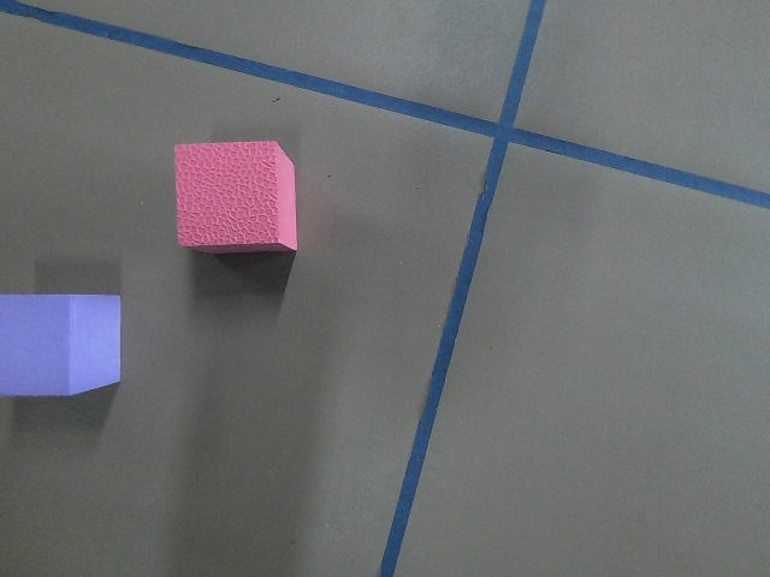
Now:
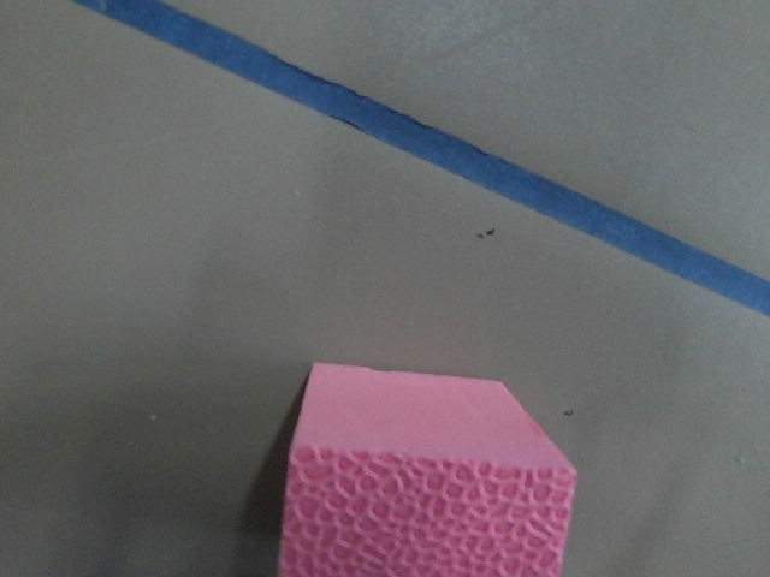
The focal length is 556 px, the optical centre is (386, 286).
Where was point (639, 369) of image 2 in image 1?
[359, 152]
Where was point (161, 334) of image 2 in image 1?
[142, 167]
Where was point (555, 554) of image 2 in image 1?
[274, 173]
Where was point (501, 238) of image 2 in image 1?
[284, 102]
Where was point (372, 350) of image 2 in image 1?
hidden
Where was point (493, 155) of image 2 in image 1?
[275, 68]
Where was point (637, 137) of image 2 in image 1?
[337, 50]
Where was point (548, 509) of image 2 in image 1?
[268, 157]
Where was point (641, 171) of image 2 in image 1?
[342, 63]
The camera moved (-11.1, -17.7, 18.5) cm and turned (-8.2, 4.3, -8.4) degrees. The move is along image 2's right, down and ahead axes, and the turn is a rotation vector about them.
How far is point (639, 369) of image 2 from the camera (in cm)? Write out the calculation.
Match in image 1: (359, 152)
Lens distortion: small
Without the rotation = (359, 152) rotated by (8.2, -4.3, 8.4) degrees = (342, 58)
Shift in y = 58 - 369 = -311 px
Pixels from centre = 58 - 286 = -228 px
Depth = (focal length * move down - pixels from centre * move ahead) / shift = (556 * (-17.7) - (-228) * 18.5) / (-311) = (-9841.2 - (-4218)) / (-311) = -5623.2 / (-311) = 18.1 cm
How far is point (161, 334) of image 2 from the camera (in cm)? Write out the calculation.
Match in image 1: (142, 167)
Lens distortion: small
Without the rotation = (142, 167) rotated by (8.2, -4.3, 8.4) degrees = (105, 33)
Shift in y = 33 - 334 = -301 px
Pixels from centre = 33 - 286 = -253 px
Depth = (focal length * move down - pixels from centre * move ahead) / shift = (556 * (-17.7) - (-253) * 18.5) / (-301) = (-9841.2 - (-4680.5)) / (-301) = -5160.7 / (-301) = 17.1 cm
